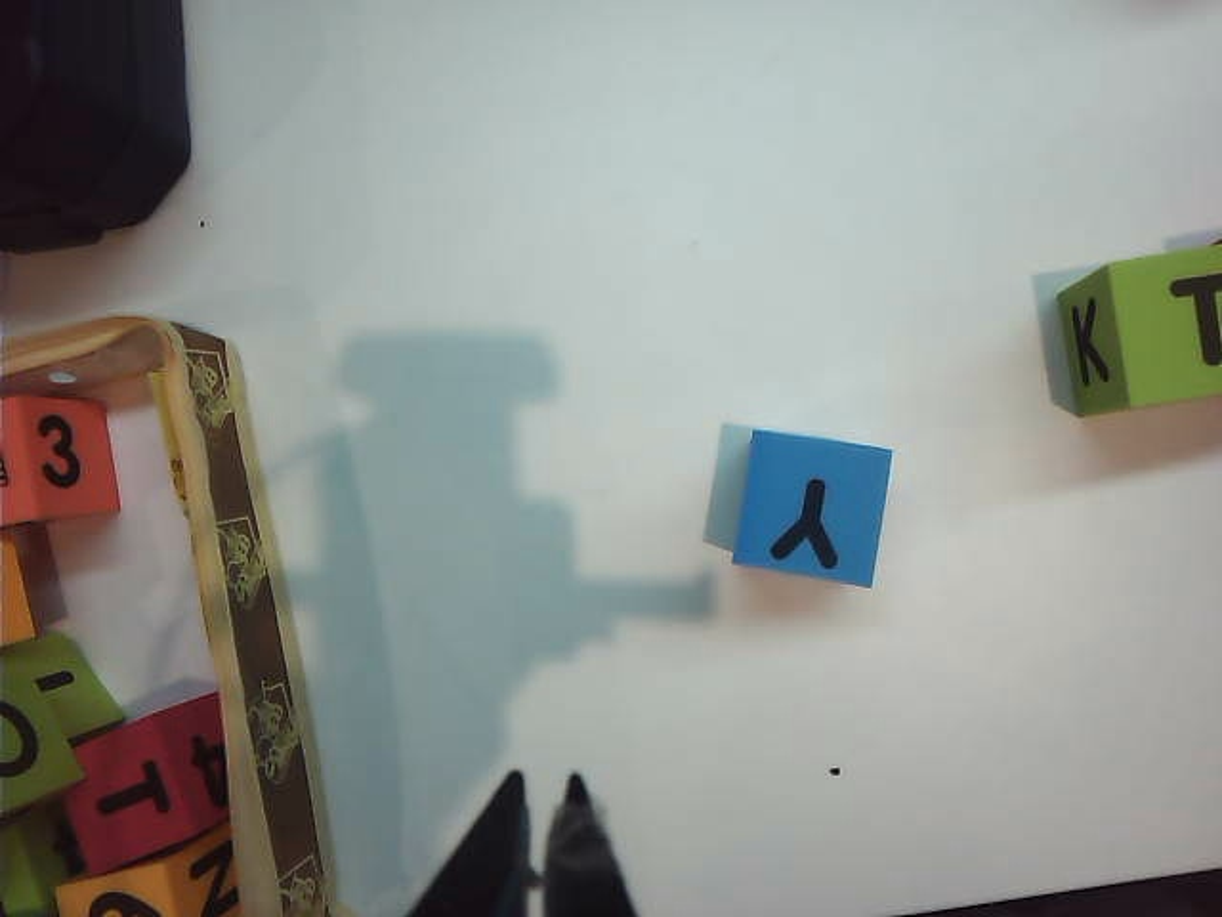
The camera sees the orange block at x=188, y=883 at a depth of 35.1 centimeters.
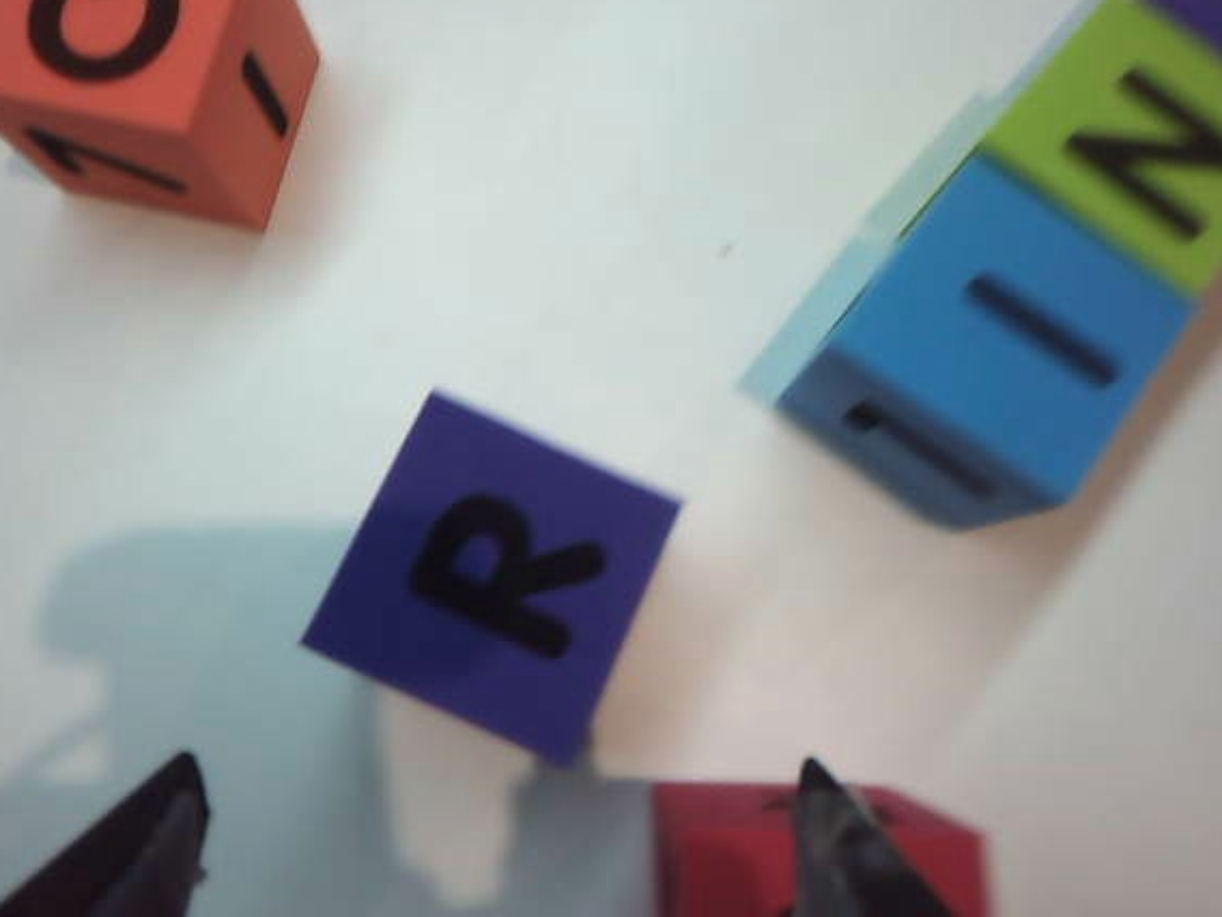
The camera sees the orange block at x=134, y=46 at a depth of 19.2 centimeters.
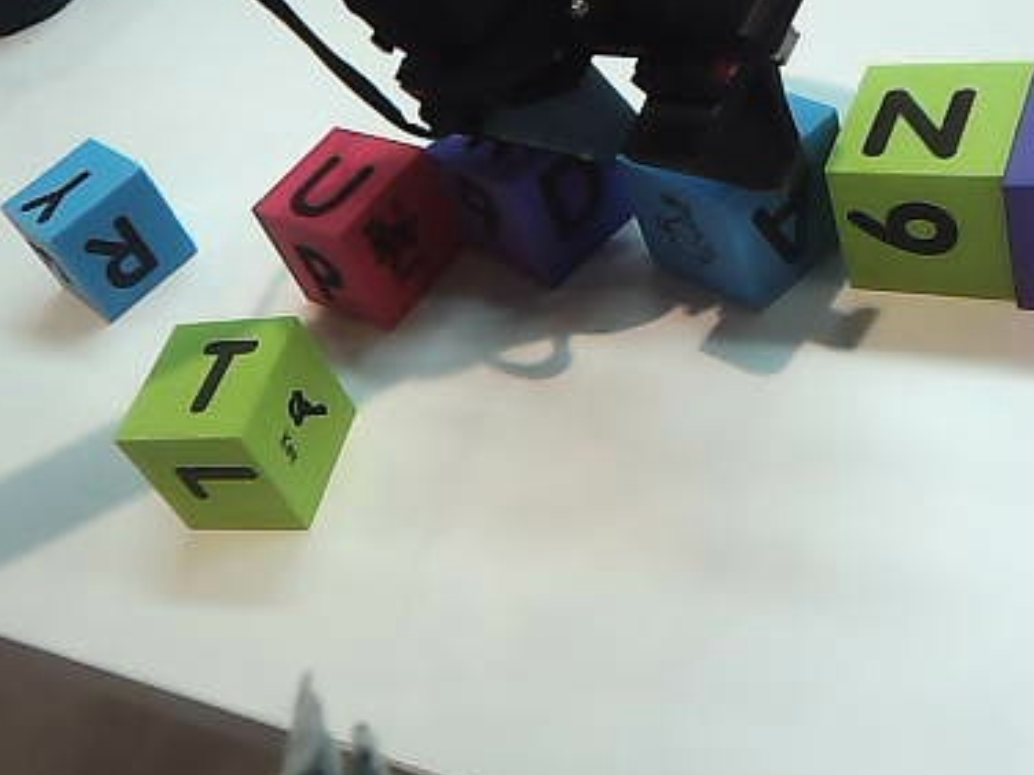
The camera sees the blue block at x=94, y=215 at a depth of 51.7 centimeters.
